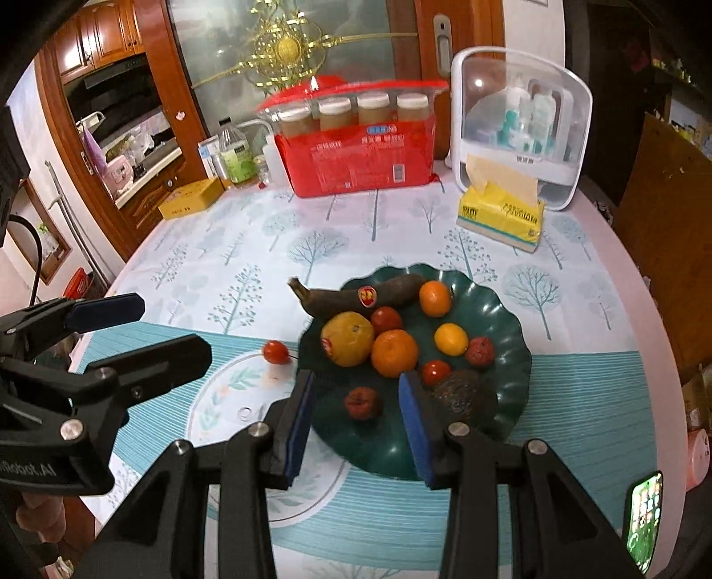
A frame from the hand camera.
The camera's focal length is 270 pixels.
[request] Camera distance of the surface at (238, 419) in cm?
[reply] 26.1
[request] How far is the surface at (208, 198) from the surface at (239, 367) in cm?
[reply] 50.3
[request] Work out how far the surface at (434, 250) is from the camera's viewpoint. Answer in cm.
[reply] 37.9
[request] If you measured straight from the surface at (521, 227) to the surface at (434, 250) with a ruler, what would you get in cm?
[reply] 14.0
